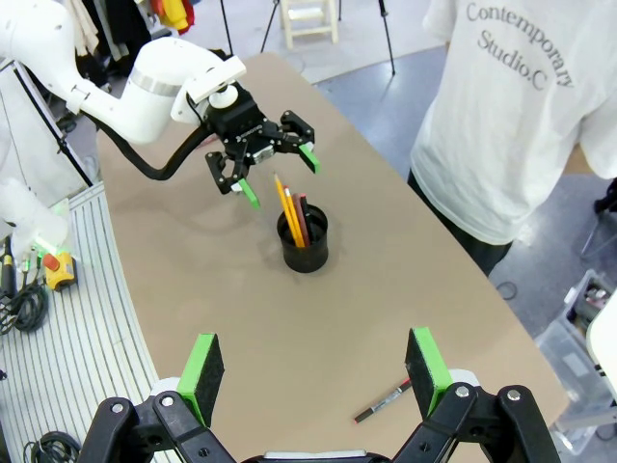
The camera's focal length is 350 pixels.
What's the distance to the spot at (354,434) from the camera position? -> The distance between the lens and the spot at (354,434) is 483 millimetres.
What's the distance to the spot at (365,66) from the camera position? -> The distance between the lens and the spot at (365,66) is 2425 millimetres.
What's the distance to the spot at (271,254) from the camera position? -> The distance between the lens and the spot at (271,254) is 645 millimetres.
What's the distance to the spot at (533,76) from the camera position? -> The distance between the lens and the spot at (533,76) is 434 millimetres.
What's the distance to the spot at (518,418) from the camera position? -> The distance between the lens and the spot at (518,418) is 75 millimetres.
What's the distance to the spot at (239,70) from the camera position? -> The distance between the lens and the spot at (239,70) is 398 millimetres.
